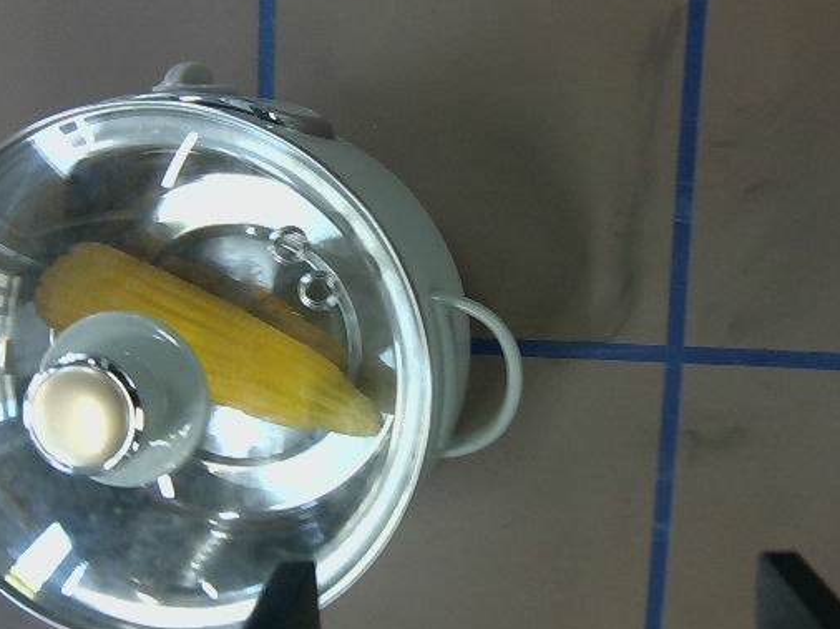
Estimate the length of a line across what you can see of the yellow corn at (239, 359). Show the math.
True size ≈ 17.9 cm
Endpoints: (47, 271), (379, 423)
Apparent size = √((379 - 47)² + (423 - 271)²) = 365 px
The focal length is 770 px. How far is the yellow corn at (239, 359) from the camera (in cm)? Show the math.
Depth = focal length × true size / apparent size = 770 × 17.9 / 365 = 37.8 cm
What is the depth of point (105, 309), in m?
0.368
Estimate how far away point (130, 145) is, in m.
0.327
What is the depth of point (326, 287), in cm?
35.1
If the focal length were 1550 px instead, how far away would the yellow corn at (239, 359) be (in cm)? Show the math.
Depth = focal length × true size / apparent size = 1550 × 17.9 / 365 = 76.0 cm
